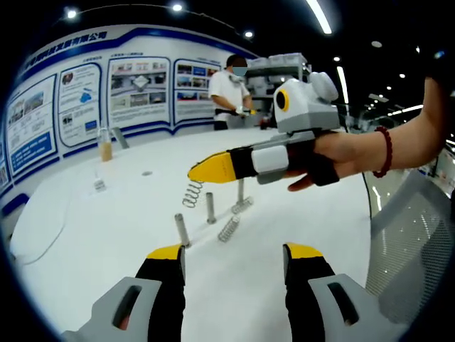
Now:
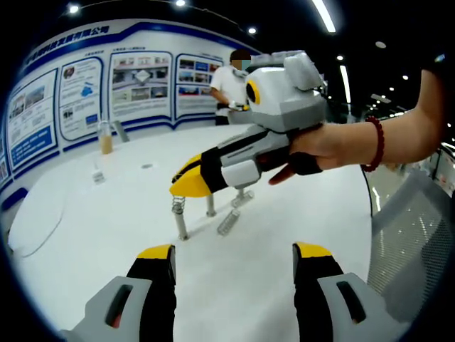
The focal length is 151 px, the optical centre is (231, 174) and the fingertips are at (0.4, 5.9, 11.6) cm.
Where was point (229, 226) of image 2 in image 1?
[229, 233]
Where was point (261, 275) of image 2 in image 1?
[260, 278]
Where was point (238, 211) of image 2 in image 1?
[238, 218]
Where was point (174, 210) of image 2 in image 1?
[175, 218]
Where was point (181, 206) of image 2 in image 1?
[182, 214]
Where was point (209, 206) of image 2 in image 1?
[209, 214]
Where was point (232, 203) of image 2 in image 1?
[232, 210]
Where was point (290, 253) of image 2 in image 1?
[281, 254]
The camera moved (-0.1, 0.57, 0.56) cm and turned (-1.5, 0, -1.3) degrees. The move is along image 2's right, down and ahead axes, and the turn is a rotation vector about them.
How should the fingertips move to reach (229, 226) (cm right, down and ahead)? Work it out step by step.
Same point in image 1: (229, 233)
Lens distortion: small
With the camera's turn undone = (229, 233) rotated by (1.5, 0, 1.3) degrees = (228, 228)
Disparity in y = 228 - 226 = 2 px, too small to triangulate
Depth: about 22.3 cm
Right of the camera: about -0.3 cm
Down from the camera: about 8.0 cm
Offset = (right, down, depth) - fingertips = (-0.3, 8.0, 22.3) - (0.4, 5.9, 11.6) = (-0.7, 2.1, 10.7) cm
Would the fingertips close on that exact spot? no
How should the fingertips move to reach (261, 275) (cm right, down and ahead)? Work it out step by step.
Same point in image 1: (260, 278)
Lens distortion: too large to triangulate
Depth: about 15.0 cm
Right of the camera: about 3.6 cm
Down from the camera: about 12.1 cm
Offset = (right, down, depth) - fingertips = (3.6, 12.1, 15.0) - (0.4, 5.9, 11.6) = (3.2, 6.2, 3.4) cm
Would the fingertips close on that exact spot? no
